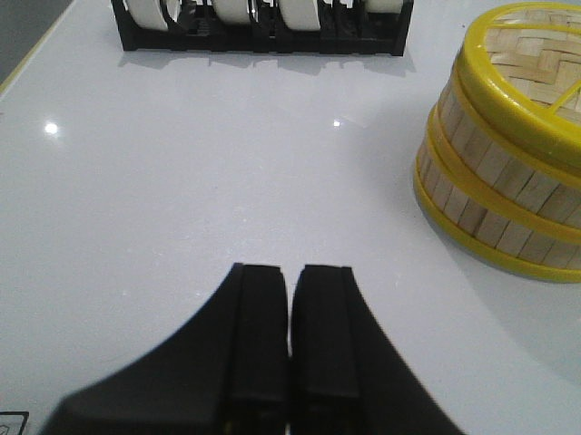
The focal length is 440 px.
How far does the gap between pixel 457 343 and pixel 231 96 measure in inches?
15.07

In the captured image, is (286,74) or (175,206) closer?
(175,206)

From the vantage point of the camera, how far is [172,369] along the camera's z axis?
0.072 meters

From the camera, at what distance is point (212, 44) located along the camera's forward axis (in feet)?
2.062

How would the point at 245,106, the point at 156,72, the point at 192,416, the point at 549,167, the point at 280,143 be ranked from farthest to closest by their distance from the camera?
the point at 156,72 → the point at 245,106 → the point at 280,143 → the point at 549,167 → the point at 192,416

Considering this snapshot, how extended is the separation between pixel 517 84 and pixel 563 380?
0.209 metres

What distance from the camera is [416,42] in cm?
67.3

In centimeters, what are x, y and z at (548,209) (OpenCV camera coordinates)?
(18.2, 0.9, 31.7)

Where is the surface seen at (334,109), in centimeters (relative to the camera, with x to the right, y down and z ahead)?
(5.3, -10.8, 54.6)

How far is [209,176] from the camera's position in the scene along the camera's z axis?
1.491ft

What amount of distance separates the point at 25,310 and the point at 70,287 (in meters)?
0.033

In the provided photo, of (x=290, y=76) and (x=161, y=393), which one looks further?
(x=290, y=76)

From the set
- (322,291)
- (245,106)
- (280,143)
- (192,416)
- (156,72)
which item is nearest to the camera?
(192,416)

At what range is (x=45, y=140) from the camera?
48.8 centimetres

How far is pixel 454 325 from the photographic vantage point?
1.121 feet

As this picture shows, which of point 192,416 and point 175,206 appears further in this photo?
point 175,206

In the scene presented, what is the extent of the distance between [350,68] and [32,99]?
407 mm

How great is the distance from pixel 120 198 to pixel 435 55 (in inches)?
18.71

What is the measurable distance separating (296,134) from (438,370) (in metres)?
0.290

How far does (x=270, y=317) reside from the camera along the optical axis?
0.092m

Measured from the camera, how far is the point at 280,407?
0.071m

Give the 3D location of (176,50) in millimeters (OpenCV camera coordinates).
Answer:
(-162, -208, 632)

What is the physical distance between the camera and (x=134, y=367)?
2.83 inches
